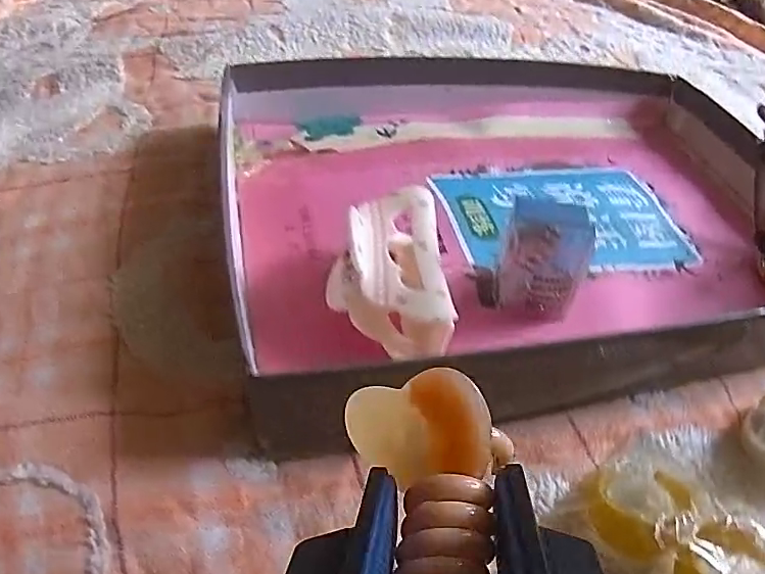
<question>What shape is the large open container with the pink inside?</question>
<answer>Rectangular</answer>
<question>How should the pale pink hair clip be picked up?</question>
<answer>Grip it gently around its body so that its prongs don't bend or snap.</answer>
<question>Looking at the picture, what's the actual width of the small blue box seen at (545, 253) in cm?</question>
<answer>3.5 centimetres</answer>
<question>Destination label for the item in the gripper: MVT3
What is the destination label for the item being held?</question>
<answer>The destination label is MVT3.</answer>
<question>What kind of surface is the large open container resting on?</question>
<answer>An orange and white patterned cloth</answer>
